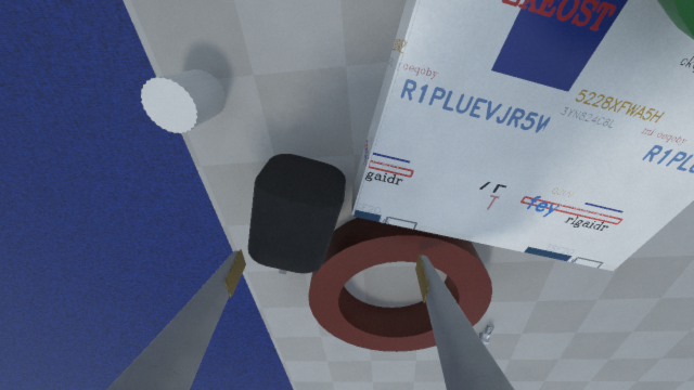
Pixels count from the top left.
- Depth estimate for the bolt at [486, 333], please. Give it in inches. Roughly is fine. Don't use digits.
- eight inches
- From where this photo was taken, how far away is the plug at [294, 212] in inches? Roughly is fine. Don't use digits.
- four inches
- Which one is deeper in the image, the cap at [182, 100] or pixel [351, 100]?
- pixel [351, 100]
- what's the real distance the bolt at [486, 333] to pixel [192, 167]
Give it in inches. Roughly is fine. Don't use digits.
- fifty-two inches
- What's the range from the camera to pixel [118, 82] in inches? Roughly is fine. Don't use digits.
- forty inches
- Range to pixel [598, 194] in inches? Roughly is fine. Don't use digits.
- five inches
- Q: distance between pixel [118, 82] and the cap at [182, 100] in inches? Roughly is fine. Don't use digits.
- fifty-one inches
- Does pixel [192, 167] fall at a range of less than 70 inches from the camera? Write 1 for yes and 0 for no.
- 1
